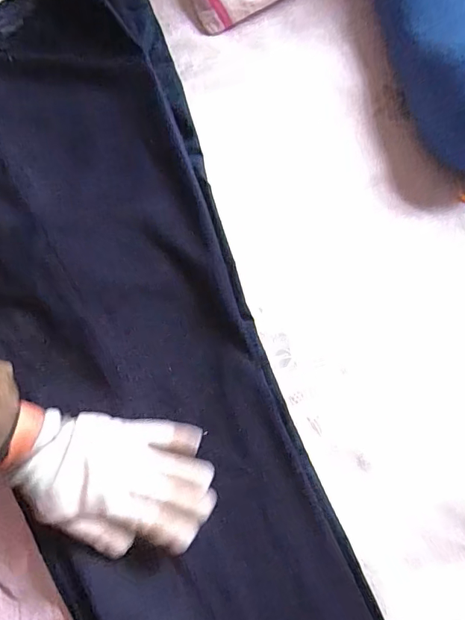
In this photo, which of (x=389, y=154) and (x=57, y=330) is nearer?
(x=57, y=330)

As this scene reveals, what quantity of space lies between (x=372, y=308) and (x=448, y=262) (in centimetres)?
8.8

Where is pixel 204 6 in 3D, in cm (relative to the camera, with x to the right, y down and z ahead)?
(-3.2, -32.6, 54.8)

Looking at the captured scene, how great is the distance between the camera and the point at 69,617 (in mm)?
355

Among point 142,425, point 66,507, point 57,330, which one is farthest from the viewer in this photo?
point 57,330

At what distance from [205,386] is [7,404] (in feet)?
0.550

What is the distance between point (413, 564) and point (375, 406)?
13.7 centimetres

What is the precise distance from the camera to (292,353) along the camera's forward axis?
0.438 metres

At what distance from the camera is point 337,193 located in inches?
19.15

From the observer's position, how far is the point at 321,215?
0.485 metres

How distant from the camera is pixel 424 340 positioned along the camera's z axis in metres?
0.438

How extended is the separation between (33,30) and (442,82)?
0.438 metres

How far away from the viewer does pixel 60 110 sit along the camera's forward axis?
1.674 feet

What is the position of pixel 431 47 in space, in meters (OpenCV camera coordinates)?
(0.184, -0.239, 0.462)

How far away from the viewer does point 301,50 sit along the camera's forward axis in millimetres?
531

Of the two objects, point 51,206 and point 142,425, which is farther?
point 51,206

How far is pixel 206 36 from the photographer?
1.830ft

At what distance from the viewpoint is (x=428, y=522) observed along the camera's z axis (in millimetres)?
376

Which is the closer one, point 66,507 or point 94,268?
point 66,507

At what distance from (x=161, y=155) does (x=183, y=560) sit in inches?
15.20

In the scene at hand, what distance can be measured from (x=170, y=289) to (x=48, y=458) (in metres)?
0.188

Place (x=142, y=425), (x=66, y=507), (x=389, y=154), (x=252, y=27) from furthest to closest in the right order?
(x=252, y=27)
(x=389, y=154)
(x=142, y=425)
(x=66, y=507)

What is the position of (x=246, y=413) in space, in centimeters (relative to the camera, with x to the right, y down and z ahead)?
(1.3, 9.8, 41.2)
